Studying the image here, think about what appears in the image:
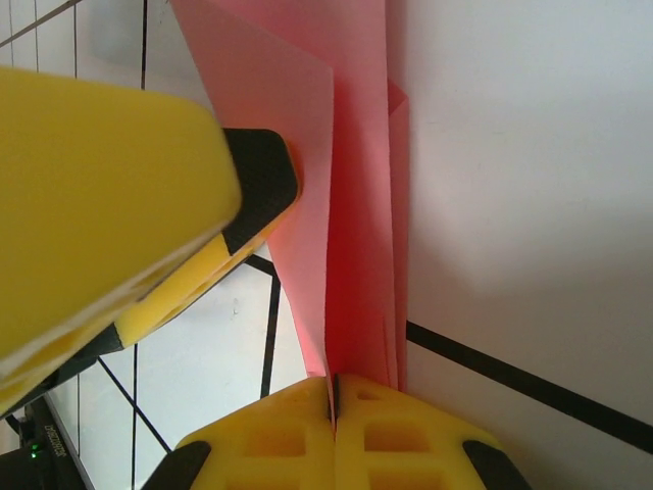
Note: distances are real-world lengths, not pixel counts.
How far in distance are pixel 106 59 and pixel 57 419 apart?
29.7cm

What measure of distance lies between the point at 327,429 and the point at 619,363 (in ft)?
0.149

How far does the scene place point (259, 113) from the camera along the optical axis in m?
0.097

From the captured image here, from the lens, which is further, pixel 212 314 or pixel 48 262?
pixel 212 314

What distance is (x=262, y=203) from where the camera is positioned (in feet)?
0.275

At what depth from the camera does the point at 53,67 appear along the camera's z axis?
0.266 meters

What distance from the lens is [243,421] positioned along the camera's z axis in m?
0.070

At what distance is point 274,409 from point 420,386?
30mm

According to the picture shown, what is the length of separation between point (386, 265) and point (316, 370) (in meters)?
0.036

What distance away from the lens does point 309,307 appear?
10.0cm

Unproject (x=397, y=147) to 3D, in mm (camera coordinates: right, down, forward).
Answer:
(14, -20, 81)

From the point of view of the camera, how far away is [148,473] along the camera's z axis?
19.6 cm

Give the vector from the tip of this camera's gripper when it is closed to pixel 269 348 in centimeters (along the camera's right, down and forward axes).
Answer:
(-1.8, -0.6, 2.4)

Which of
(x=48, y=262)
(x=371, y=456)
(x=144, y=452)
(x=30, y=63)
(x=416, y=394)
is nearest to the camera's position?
(x=48, y=262)

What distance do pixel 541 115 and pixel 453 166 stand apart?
16 mm

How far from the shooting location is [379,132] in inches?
3.15

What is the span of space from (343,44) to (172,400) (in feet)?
0.499

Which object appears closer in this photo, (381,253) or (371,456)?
(371,456)

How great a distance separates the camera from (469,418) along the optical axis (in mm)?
75

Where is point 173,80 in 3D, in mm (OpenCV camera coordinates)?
(-56, -63, 148)

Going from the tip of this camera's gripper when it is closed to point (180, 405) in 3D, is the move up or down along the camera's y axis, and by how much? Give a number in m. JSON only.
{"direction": "down", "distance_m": 0.029}

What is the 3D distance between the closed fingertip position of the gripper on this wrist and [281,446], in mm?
23

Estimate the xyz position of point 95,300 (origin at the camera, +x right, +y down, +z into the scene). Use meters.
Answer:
(-0.023, 0.005, 0.040)

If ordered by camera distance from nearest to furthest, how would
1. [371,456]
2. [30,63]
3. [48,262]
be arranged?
[48,262] → [371,456] → [30,63]

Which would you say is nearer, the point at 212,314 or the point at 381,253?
the point at 381,253

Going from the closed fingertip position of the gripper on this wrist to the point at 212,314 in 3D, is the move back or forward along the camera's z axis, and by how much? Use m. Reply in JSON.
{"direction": "forward", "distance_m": 0.047}

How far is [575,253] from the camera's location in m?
0.061
